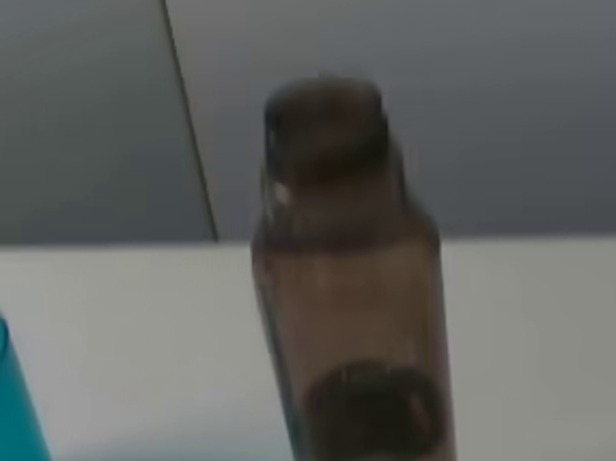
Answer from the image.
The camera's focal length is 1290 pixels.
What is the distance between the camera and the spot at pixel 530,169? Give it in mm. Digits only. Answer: 824
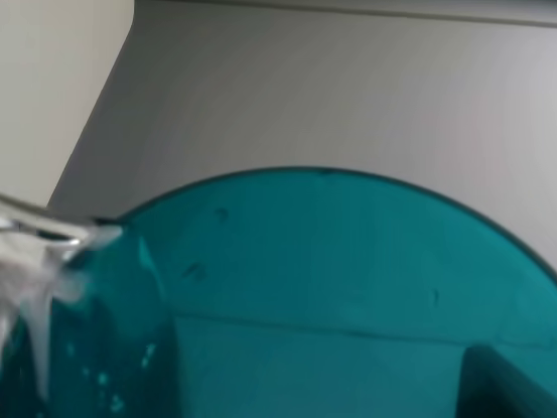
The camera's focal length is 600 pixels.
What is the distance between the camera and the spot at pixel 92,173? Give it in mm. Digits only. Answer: 540
